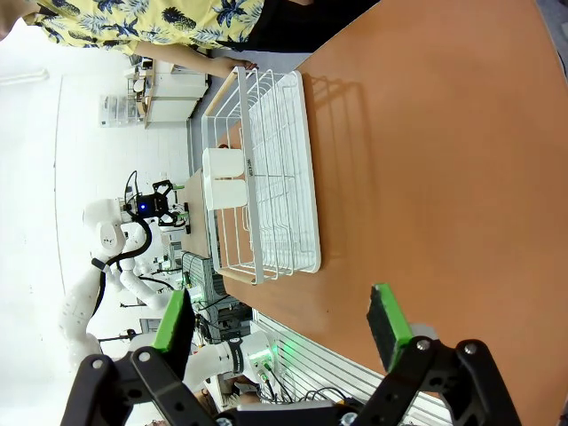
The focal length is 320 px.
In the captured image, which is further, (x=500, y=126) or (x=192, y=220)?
(x=192, y=220)

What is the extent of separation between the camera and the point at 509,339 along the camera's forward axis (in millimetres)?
284

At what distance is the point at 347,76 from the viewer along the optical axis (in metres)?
0.519

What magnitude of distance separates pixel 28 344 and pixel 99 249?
388.2cm

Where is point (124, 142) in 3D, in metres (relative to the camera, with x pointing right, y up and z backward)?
(-2.141, 1.029, -3.858)

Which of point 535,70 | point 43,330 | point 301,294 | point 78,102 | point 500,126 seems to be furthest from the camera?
point 78,102

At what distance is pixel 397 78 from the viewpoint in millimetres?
417

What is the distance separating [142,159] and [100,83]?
1.287 m

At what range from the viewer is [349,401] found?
688mm

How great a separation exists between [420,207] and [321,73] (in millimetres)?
342

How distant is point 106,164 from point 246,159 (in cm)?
395.3

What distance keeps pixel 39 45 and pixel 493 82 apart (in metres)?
5.210

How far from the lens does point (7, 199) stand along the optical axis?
3.010 metres

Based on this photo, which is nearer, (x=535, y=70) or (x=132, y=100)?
(x=535, y=70)

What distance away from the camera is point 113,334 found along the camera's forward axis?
11.606 ft

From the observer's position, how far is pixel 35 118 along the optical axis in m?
3.213

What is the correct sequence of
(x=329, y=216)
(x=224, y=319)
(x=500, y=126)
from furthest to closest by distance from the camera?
1. (x=224, y=319)
2. (x=329, y=216)
3. (x=500, y=126)

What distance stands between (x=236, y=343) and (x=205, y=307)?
98.4 centimetres

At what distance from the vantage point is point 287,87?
2.176 ft

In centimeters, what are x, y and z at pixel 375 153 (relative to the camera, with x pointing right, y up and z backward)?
(14.1, 10.3, -47.8)

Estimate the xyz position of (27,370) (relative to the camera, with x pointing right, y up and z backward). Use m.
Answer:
(-3.437, -2.025, -2.944)

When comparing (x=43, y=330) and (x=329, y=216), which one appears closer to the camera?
(x=329, y=216)

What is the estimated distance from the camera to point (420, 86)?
0.383 m
